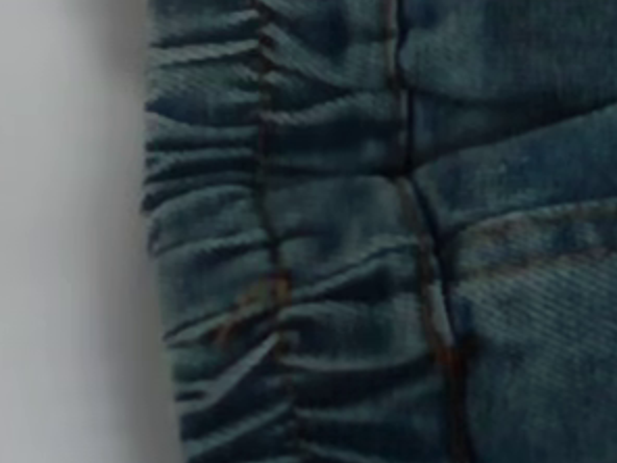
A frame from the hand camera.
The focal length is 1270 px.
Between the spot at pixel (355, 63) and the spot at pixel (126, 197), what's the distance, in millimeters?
roughly 47 millimeters

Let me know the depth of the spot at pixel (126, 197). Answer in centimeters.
Around 22 centimeters.

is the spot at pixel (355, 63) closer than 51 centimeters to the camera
Yes.

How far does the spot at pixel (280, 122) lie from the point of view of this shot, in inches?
Approximately 9 inches.

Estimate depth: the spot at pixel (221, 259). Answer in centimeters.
22 centimeters from the camera.

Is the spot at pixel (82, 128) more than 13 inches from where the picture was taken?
No.

